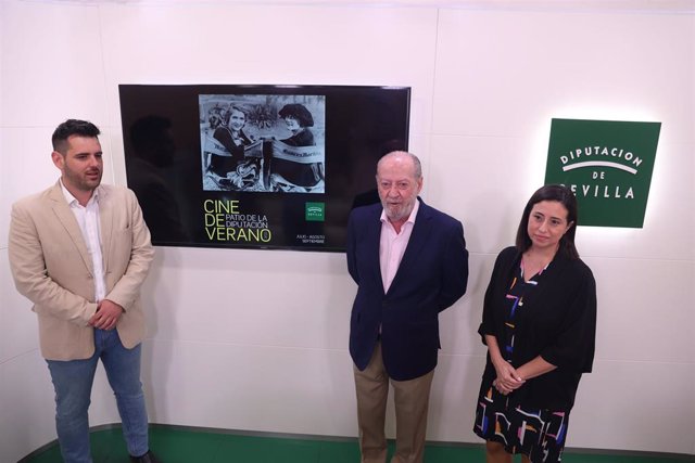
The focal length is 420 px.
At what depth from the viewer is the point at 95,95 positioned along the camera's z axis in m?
2.33

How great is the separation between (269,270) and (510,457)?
5.33 ft

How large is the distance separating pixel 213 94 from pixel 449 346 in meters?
1.98

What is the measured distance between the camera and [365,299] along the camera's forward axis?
2043 millimetres

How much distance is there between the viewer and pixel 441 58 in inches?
85.7

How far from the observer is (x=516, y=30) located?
2131 mm

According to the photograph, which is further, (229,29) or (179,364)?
(179,364)

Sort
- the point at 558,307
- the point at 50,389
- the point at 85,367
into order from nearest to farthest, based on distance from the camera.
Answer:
the point at 558,307 < the point at 85,367 < the point at 50,389

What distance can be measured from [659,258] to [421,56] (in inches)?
68.0

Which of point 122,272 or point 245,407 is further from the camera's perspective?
point 245,407

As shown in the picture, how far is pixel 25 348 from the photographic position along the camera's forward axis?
2430mm

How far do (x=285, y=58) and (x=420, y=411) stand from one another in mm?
1993

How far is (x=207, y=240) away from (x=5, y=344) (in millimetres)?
1251

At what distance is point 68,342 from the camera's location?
2010mm

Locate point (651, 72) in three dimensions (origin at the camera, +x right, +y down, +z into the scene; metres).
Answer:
(1.56, -0.82, 2.14)

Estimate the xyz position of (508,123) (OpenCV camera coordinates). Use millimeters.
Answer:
(860, -579, 2225)

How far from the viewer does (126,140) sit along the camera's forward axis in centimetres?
232

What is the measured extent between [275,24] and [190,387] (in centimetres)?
227

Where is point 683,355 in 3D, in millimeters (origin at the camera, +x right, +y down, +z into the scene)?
(1968, 725, 2443)

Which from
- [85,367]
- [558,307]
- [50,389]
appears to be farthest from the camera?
[50,389]

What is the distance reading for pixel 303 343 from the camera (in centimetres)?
258

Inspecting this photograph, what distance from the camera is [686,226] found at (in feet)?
7.48

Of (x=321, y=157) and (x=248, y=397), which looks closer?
(x=321, y=157)
